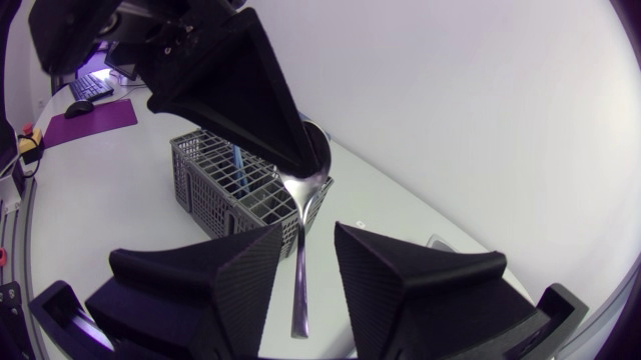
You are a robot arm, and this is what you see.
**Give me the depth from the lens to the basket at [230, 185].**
26.2 cm

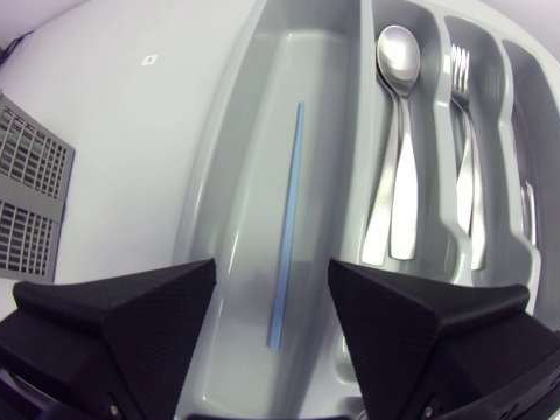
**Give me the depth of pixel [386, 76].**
18.4 cm

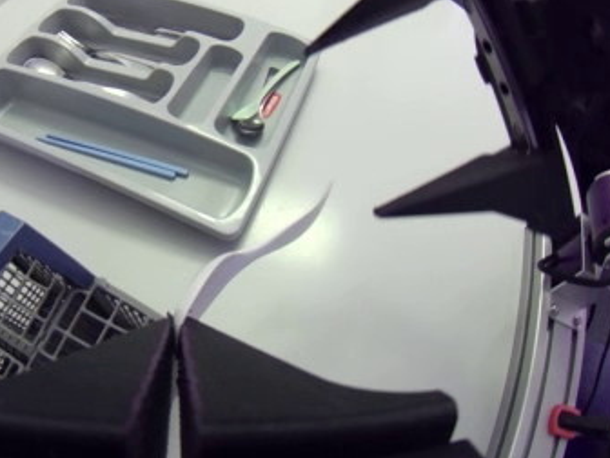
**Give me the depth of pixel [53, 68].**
41.5 cm

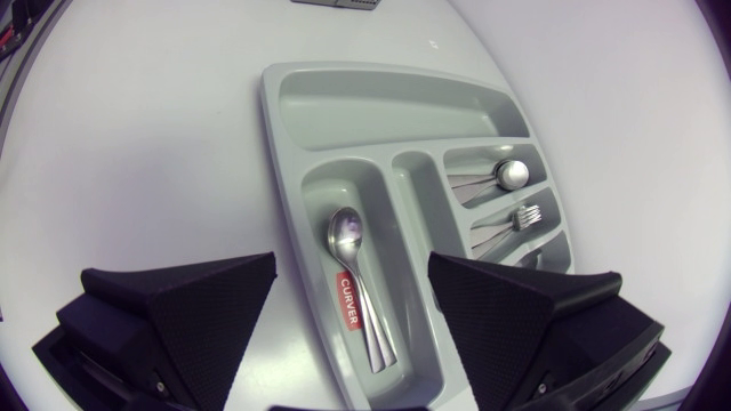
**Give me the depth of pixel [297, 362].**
14.6 cm

